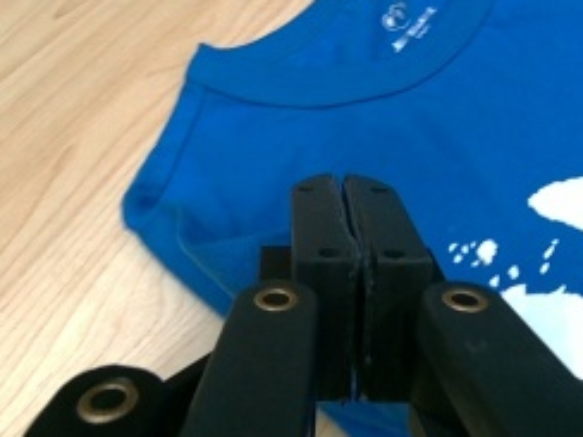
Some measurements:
Looking at this photo, what's the depth of the point at (178, 91)?
21.6 cm
The point at (323, 416) — depth?
16.1 cm
Tell me how far into the scene the point at (254, 177) sits, measured from the camera.
19.3 cm
The point at (498, 352) or the point at (10, 235), which one's closer?
The point at (498, 352)
Is the camera more than 40 cm away from the point at (541, 20)? Return a boolean.
False
how far away is the collar at (328, 63) from the camera in this shot
20.7 cm
the depth at the point at (299, 82)?
20.5 cm
Calculate the distance from the point at (541, 20) to the collar at (328, 63).
8.5 cm
